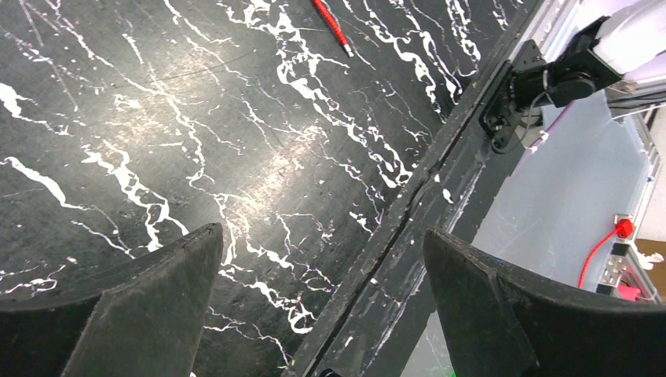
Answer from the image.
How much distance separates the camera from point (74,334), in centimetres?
6.3 centimetres
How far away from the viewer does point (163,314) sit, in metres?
0.097 metres
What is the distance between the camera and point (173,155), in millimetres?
311 millimetres
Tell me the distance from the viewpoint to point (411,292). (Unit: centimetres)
45.2 centimetres
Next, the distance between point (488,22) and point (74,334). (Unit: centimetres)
62.5 centimetres
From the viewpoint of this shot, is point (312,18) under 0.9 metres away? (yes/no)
Yes
